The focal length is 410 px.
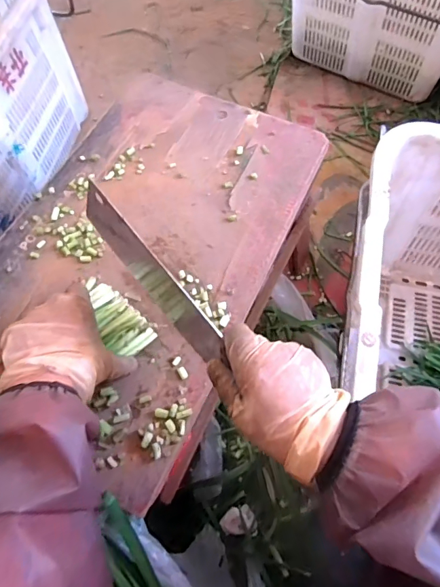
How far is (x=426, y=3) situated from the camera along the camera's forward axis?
72.2 centimetres

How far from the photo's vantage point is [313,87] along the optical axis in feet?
3.289

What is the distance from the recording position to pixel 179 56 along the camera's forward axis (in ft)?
3.630

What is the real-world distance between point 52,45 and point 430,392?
91.9 cm

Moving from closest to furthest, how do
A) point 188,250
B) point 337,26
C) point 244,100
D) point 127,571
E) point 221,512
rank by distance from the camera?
point 127,571 < point 188,250 < point 221,512 < point 337,26 < point 244,100

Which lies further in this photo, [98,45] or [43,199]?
[98,45]

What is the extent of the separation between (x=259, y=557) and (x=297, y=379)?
0.454 meters

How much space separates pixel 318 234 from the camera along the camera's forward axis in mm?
878

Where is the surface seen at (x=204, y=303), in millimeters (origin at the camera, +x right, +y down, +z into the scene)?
(-16, 9, 468)

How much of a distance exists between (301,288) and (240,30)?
83.6 centimetres

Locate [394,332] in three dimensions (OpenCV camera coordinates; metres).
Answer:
(0.340, 0.073, 0.774)

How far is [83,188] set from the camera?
0.545m

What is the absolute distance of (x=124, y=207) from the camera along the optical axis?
1.715 ft

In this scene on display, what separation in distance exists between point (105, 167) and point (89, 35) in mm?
845

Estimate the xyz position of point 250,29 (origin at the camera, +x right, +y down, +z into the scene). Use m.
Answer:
(0.092, -0.785, 1.121)

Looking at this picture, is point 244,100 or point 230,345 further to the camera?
point 244,100

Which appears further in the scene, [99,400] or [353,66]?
[353,66]

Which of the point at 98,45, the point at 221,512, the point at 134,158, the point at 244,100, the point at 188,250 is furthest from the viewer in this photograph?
the point at 98,45

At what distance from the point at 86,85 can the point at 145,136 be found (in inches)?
26.13

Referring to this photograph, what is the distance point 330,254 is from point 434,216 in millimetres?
244

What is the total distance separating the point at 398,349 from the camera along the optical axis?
0.761 metres

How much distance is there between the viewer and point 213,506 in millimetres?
651

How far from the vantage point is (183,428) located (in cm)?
42.8
